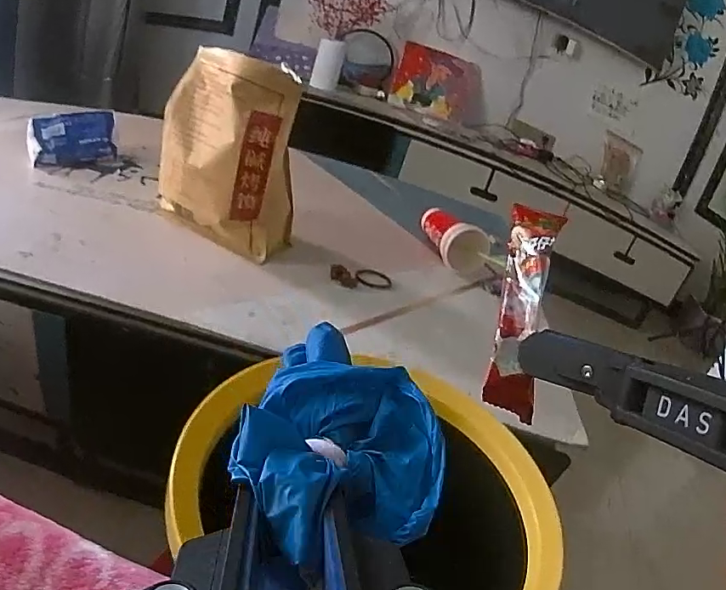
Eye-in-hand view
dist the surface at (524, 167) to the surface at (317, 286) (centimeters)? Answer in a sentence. The vector from the surface at (524, 167) to the surface at (317, 286) has a length of 138.8 centimeters.
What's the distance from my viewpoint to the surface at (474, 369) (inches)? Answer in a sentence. The camera sees the surface at (474, 369) at a depth of 24.5 inches.
